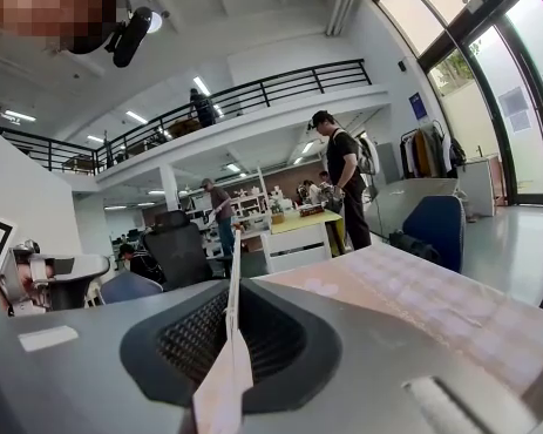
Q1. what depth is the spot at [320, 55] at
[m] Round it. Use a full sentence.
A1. The camera is separated from the spot at [320, 55] by 3.4 m.

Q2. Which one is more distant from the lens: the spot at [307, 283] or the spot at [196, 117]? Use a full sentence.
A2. Checking the spot at [307, 283] against the spot at [196, 117], the farther from the camera turns out to be the spot at [196, 117].

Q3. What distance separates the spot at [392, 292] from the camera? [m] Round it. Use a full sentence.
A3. The depth of the spot at [392, 292] is 0.4 m.

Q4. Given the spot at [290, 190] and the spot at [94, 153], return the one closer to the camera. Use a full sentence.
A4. Between the spot at [290, 190] and the spot at [94, 153], the one closer to the camera is the spot at [94, 153].

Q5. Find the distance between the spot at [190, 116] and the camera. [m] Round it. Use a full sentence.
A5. By my estimate, the spot at [190, 116] is 3.7 m from the camera.

